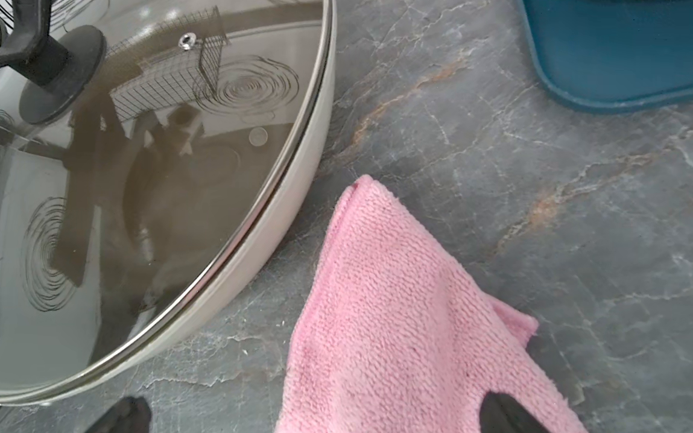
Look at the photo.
**Question:** Compute the norm of the vector from the spot at (552, 128) to the spot at (554, 409). (Unit: cm) A rough figure will do.
**Answer:** 13 centimetres

**Question:** How far away does the spot at (355, 312) sit from the point where this was shot? (Unit: cm) A rough figure will do.
**Answer:** 19 centimetres

**Question:** What's the depth of the spot at (554, 409) in this frame? (Unit: cm) A rough figure will do.
**Answer:** 17 centimetres

**Question:** Can you tell me which is farther away, the spot at (157, 332) or the spot at (552, 128)?
**Answer:** The spot at (552, 128)

**Question:** How long would a straight line from the spot at (232, 393) to the spot at (157, 332) be? (Unit: cm) A rough figure will do.
**Answer:** 9 centimetres

**Question:** Estimate how far the spot at (557, 55) lies from the spot at (439, 117) in the physical scene. (Unit: cm) A rough figure will do.
**Answer:** 7 centimetres

**Question:** Need depth of the spot at (557, 55) from the camera. (Unit: cm) A rough figure will do.
**Answer:** 23 centimetres

